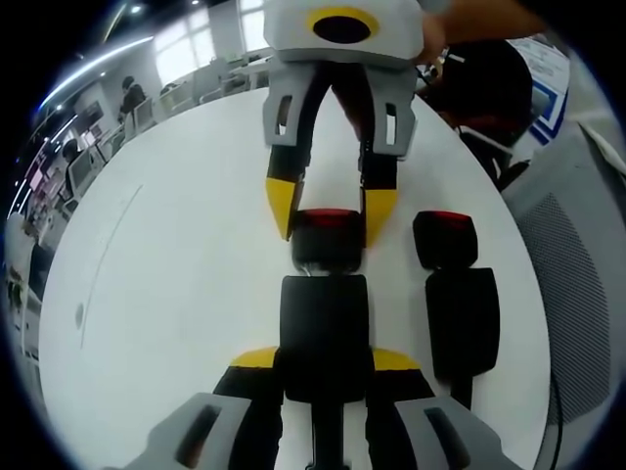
**Distance of the spot at pixel x=454, y=184 from the lens?
A: 8.0 inches
B: 16.3 inches
C: 33.1 inches**
A

**Distance of the spot at pixel x=216, y=196 from the lens?
A: 3.7 inches
B: 7.9 inches**
B

**Please report the distance between the lens and the spot at pixel x=288, y=205.
A: 5.5 inches
B: 3.4 inches**
A

**How far off is the spot at pixel x=150, y=175 from whoever took this picture?
A: 9.9 inches
B: 17.0 inches
C: 49.8 inches
D: 29.1 inches**
A

